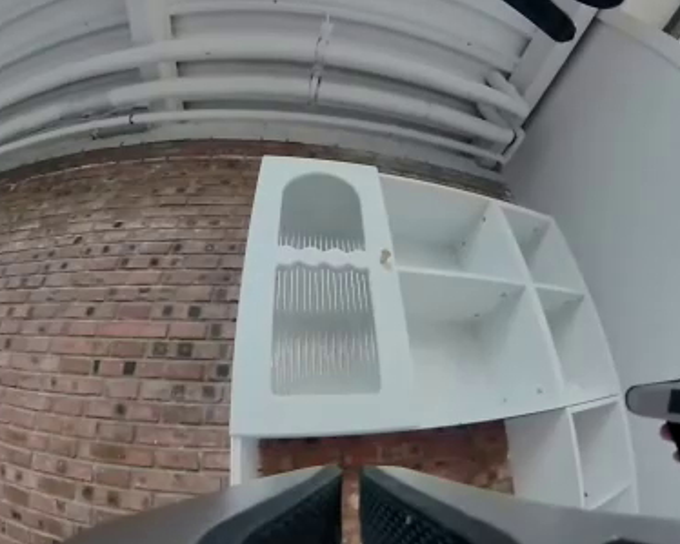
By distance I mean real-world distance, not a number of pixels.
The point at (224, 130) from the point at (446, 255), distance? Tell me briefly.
Approximately 119.0 cm.
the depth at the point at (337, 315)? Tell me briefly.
Roughly 48.6 cm.
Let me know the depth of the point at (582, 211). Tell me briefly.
Roughly 105.3 cm.
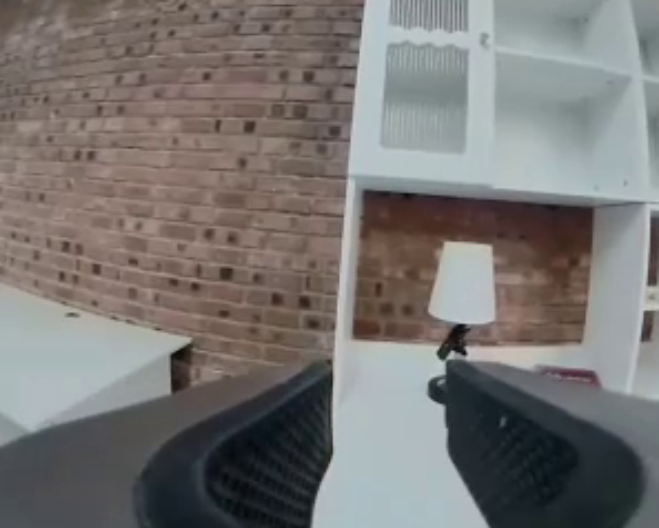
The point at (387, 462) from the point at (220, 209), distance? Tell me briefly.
Approximately 85.2 cm.
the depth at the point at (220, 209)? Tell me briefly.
Roughly 107.3 cm.
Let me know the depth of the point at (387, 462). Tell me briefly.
Roughly 56.3 cm.
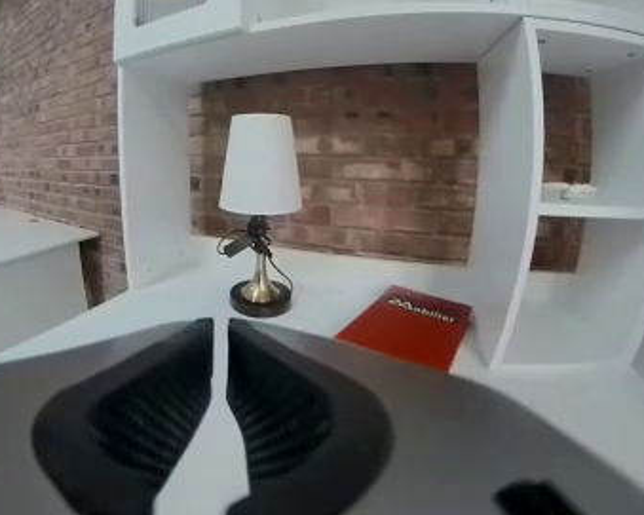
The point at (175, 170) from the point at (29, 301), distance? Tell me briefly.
Approximately 76.5 cm.
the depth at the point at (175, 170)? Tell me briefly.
Roughly 63.8 cm.
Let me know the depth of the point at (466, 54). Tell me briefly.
Roughly 47.7 cm.
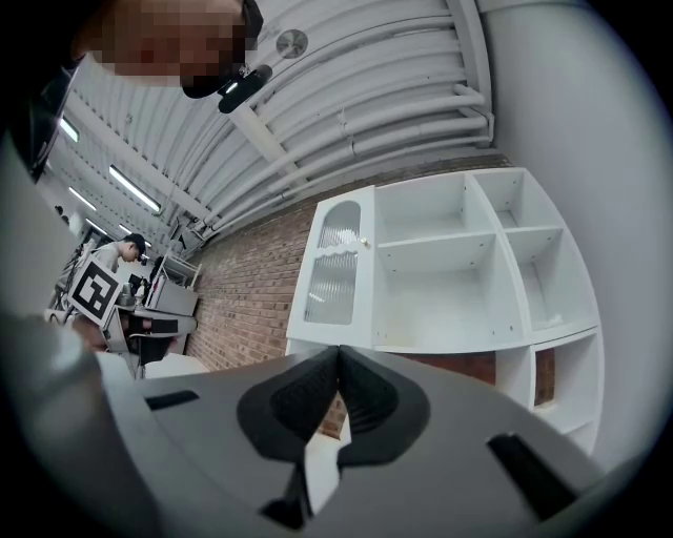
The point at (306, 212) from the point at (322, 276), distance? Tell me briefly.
Approximately 105.1 cm.
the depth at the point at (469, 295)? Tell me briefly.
Roughly 52.5 cm.
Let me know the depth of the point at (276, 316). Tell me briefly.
Roughly 102.3 cm.
